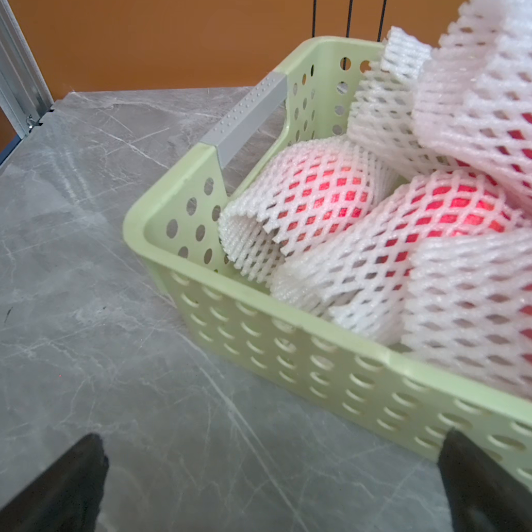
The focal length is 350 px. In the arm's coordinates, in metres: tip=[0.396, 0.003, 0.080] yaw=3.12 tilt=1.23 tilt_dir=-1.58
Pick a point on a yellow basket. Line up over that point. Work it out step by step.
Yellow basket: pixel (272, 357)
Where the gripper would land: (277, 504)
Offset right in the picture ≈ -0.002 m
Offset up in the picture ≈ 0.039 m
Picture right, in the arm's axes = (cos(yaw), sin(yaw)) = (cos(3.12), sin(3.12)) = (-1.000, 0.022)
Picture up, in the arm's axes = (-sin(yaw), cos(yaw)) = (-0.022, -1.000)
Move = offset right · picture right + offset up · picture up = -0.002 · (-1.000, 0.022) + 0.039 · (-0.022, -1.000) = (0.001, -0.039) m
New position = tip + move = (0.396, 0.003) + (0.001, -0.039) = (0.397, -0.036) m
Distance to move = √(0.001² + (-0.039)²) = 0.039 m
Lined up before the move (within 0.02 m)? 0.039 ≥ 0.02, so no
